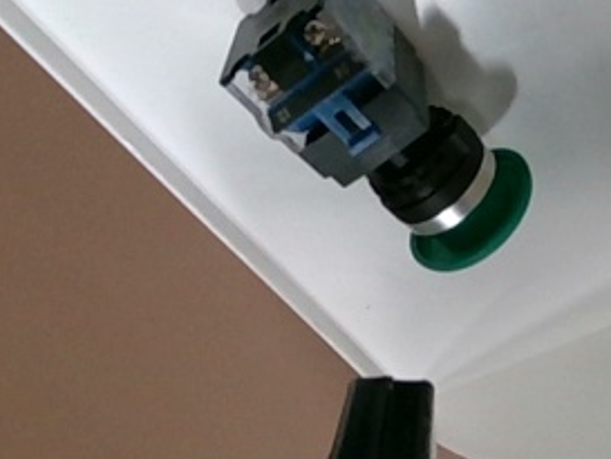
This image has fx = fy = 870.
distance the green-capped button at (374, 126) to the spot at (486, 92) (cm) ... 5.3
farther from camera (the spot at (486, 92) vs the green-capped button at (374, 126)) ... spot at (486, 92)
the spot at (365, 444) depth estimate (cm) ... 14.0
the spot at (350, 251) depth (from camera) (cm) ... 27.6
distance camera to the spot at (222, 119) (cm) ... 24.0
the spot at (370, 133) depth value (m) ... 0.195
